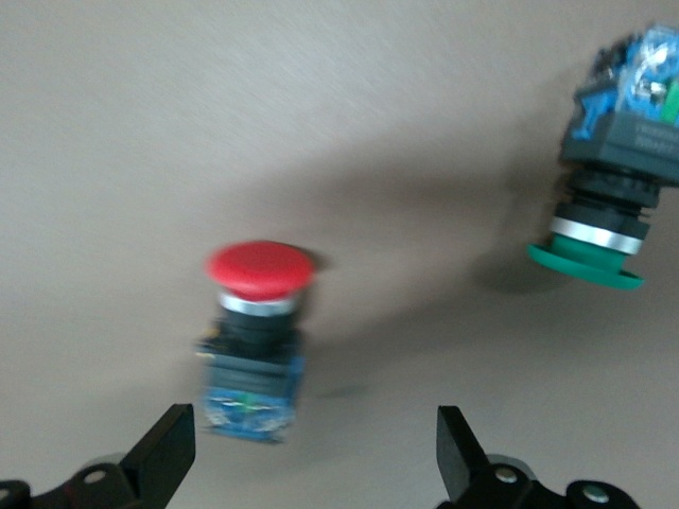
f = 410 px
the red-capped button seen at [255, 338] distance to camera	6 inches.
measured depth of the surface at [19, 44]	6 inches.
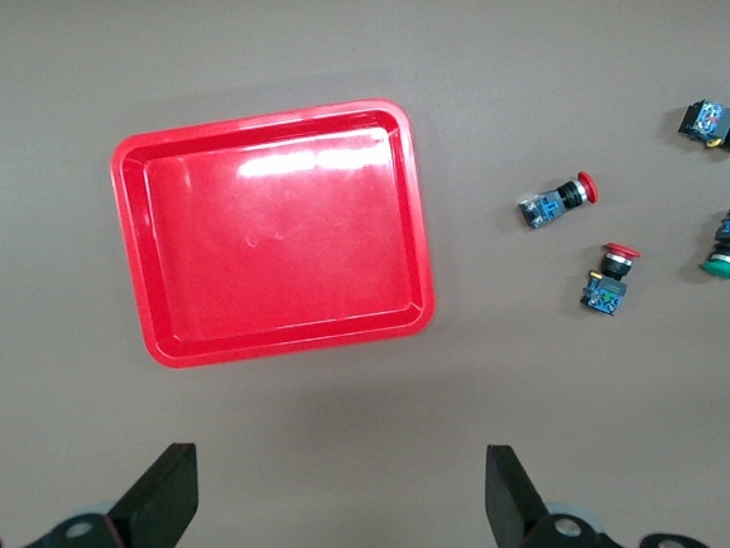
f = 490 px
the red buttons seen at [557, 201] distance to camera	21 inches.
measured depth of the red tray seen at [275, 234]	22 inches.
